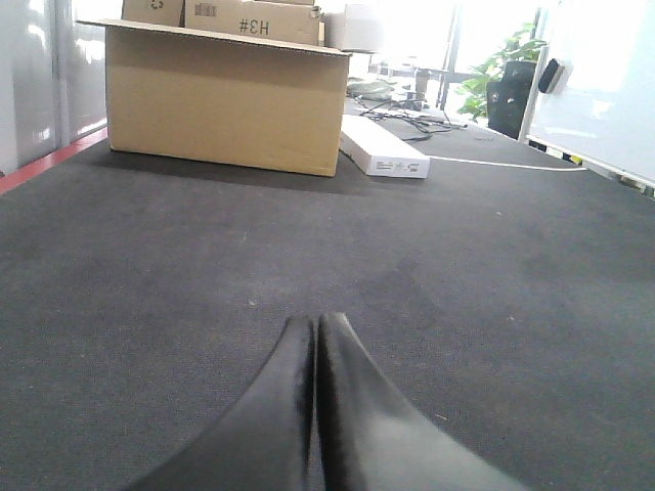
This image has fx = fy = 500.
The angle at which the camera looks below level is 22 degrees.
